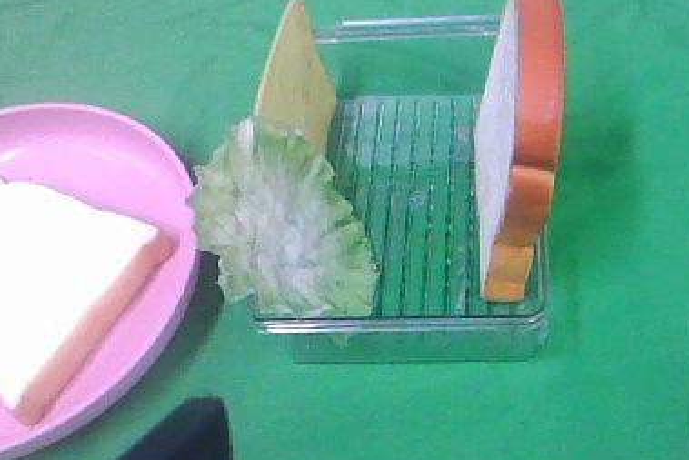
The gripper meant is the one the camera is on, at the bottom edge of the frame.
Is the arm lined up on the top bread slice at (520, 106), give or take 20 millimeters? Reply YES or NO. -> NO
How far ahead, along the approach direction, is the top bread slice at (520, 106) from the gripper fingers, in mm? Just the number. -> 247
